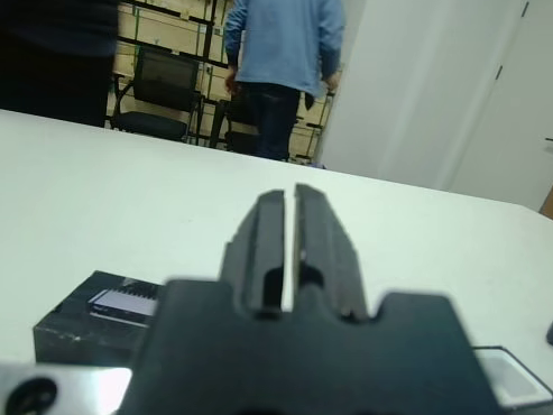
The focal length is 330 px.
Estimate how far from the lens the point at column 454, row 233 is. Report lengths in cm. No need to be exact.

about 53 cm

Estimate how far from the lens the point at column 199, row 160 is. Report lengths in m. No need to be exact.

about 0.57 m

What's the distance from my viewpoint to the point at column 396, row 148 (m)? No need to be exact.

about 2.90 m

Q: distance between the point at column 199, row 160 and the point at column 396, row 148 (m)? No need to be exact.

about 2.65 m

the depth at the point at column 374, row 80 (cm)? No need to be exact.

about 270 cm

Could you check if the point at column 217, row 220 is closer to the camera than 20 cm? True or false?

false

